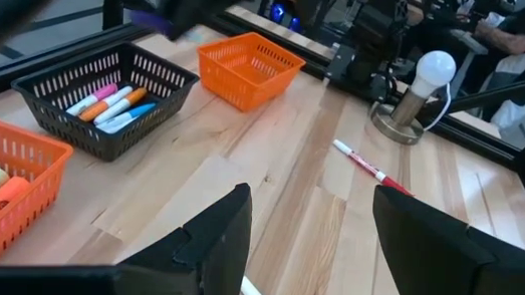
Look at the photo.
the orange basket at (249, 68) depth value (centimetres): 57
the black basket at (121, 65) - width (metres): 0.15
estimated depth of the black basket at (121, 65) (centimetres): 41
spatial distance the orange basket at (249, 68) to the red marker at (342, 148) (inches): 9
